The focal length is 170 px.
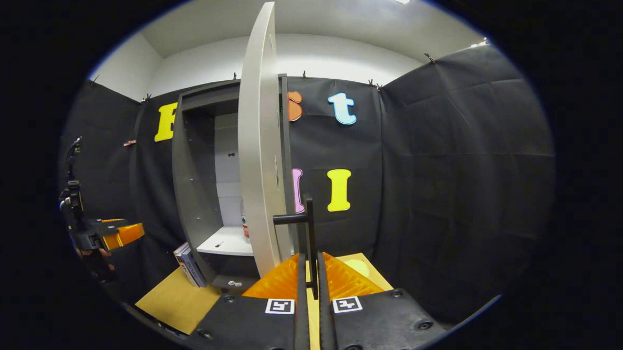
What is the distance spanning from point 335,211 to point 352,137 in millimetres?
514

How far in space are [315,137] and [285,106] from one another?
0.529m

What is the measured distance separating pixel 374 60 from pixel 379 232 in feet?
5.060

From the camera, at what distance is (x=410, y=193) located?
0.793 metres

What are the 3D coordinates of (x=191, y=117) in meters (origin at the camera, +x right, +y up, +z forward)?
(-0.391, 0.217, 0.420)

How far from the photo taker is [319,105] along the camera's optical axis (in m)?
0.915

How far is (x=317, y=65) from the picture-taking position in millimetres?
942

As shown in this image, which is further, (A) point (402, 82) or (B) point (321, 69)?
(B) point (321, 69)

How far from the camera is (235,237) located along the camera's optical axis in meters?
0.499

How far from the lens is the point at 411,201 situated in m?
0.787

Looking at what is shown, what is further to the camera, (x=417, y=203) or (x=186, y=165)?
(x=417, y=203)

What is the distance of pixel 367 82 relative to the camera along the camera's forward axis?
39.70 inches

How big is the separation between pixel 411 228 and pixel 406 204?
155 millimetres

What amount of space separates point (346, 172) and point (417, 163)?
415mm

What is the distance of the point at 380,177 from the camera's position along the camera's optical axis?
1012 millimetres

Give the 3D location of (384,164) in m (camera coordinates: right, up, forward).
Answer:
(0.462, 0.076, 0.987)

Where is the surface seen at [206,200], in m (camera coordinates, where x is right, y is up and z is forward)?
(-0.373, -0.103, 0.509)

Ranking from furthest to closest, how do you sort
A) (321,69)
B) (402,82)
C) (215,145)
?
1. (321,69)
2. (402,82)
3. (215,145)

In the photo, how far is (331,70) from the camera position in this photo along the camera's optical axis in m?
0.961

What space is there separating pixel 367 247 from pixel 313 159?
787 mm

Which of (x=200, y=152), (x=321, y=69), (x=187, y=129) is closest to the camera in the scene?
(x=187, y=129)

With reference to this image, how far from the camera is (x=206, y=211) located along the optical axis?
49.7 centimetres

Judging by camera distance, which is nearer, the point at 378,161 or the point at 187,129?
the point at 187,129
